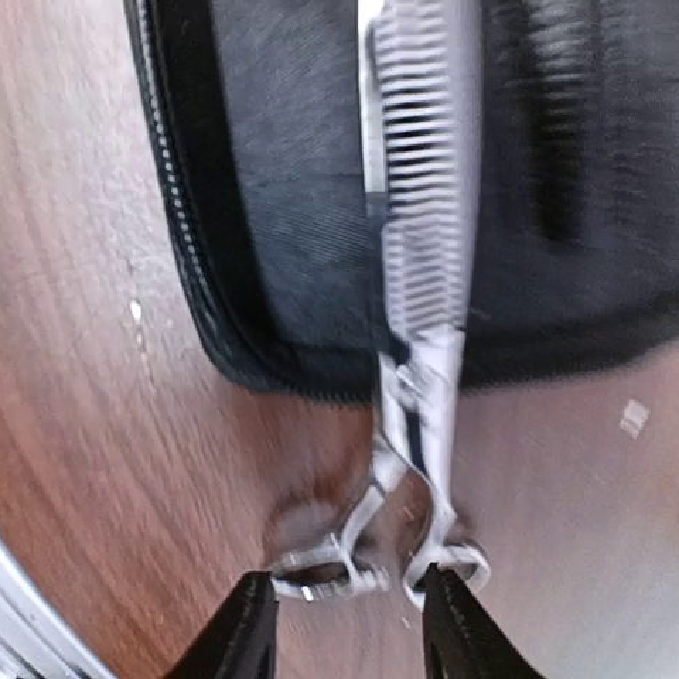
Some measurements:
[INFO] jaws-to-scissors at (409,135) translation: 0.3 inches to the right / 3.4 inches up / 0.4 inches forward
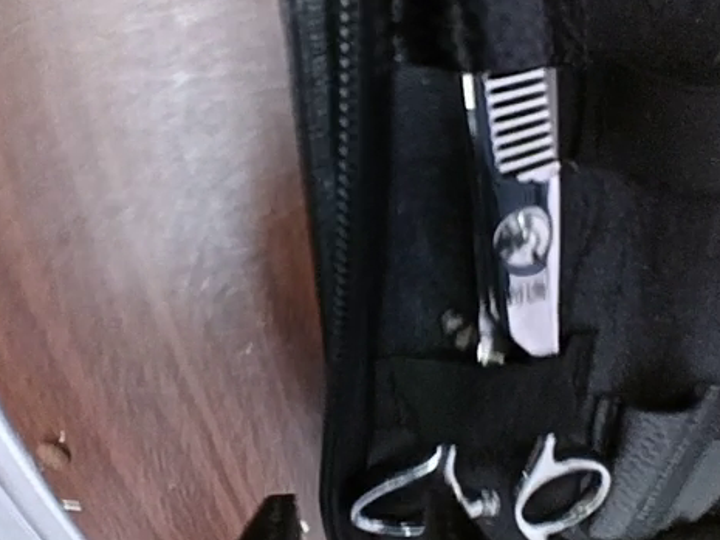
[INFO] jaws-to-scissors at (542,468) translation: 1.4 inches to the right / 0.2 inches up / 0.2 inches forward
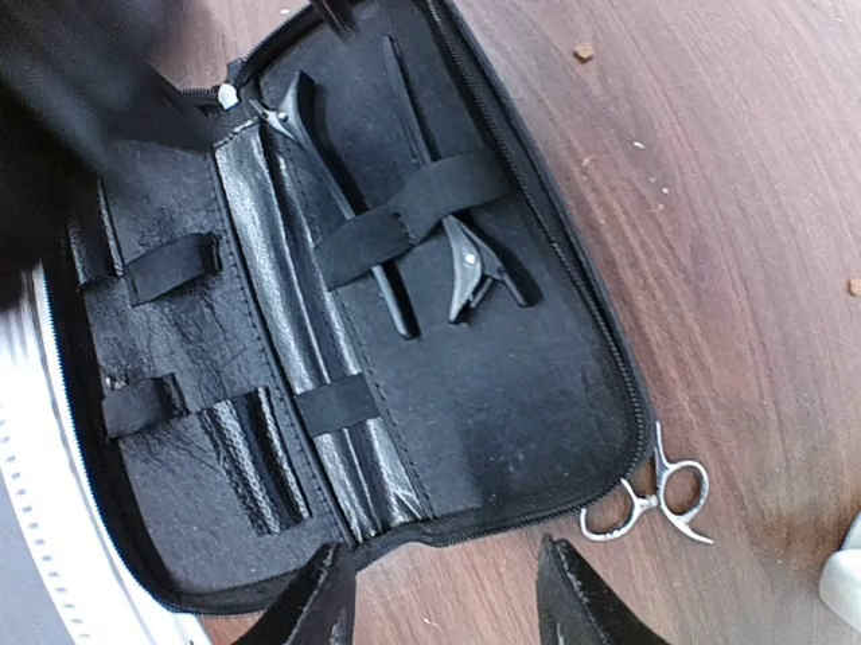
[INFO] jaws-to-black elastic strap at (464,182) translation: 0.3 inches to the right / 2.8 inches up / 3.5 inches forward
